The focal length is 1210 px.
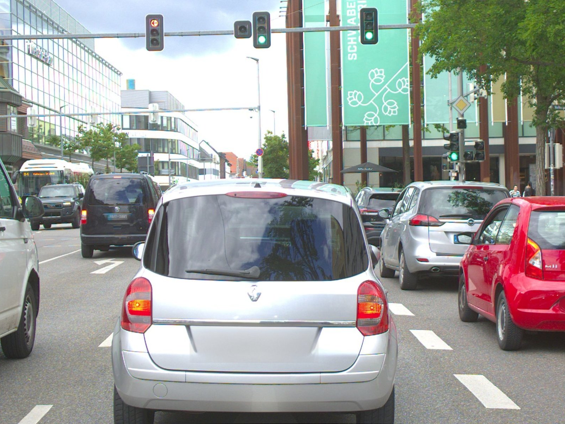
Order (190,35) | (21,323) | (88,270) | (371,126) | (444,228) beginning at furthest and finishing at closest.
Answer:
(371,126)
(190,35)
(88,270)
(444,228)
(21,323)

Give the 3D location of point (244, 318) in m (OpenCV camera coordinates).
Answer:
(-0.21, 0.58, 6.64)

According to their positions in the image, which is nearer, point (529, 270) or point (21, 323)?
point (21, 323)

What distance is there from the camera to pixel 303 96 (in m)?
70.5

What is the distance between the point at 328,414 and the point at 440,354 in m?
4.70

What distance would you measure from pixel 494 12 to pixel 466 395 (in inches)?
722

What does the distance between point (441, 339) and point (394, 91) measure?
53.1 meters

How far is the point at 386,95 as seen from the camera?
64.7 meters

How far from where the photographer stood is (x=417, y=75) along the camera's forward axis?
64.8m

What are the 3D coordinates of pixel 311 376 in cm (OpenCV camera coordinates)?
(16, 89, 662)

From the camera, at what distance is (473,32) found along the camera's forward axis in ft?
85.4

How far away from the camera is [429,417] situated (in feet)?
26.6

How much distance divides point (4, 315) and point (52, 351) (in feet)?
6.28

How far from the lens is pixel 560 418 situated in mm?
8197

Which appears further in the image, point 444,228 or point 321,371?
point 444,228

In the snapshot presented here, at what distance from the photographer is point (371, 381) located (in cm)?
664

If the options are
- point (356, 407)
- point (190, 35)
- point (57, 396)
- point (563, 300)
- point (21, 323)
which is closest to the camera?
point (356, 407)

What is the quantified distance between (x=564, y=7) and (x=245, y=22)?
14334 millimetres

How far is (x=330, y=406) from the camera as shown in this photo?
6.63 metres

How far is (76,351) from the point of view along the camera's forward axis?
1118cm

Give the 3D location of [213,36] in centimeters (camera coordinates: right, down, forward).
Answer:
(-199, -503, 3482)

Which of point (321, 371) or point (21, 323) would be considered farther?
point (21, 323)

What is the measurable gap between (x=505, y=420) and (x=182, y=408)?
8.23 ft
